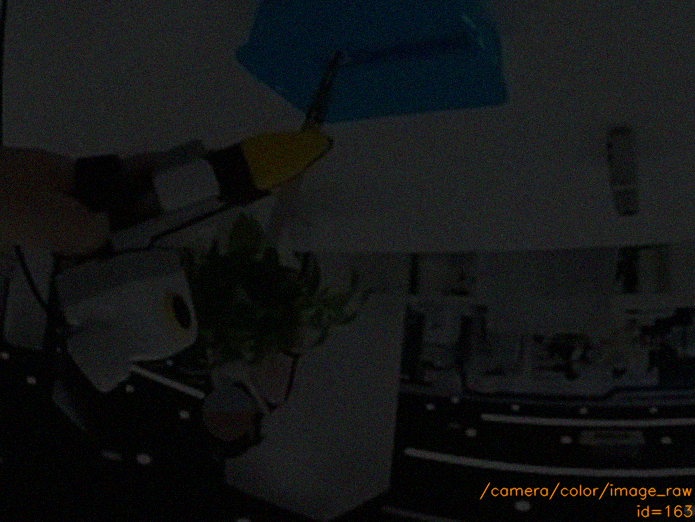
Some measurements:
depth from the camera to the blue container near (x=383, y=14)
24.8 cm

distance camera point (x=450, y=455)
501.6 cm

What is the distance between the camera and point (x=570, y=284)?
157.7 cm

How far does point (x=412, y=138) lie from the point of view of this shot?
54.3 cm

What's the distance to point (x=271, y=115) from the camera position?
52.3 cm

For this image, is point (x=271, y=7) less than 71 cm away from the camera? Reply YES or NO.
YES

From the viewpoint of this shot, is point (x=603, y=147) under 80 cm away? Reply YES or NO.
YES

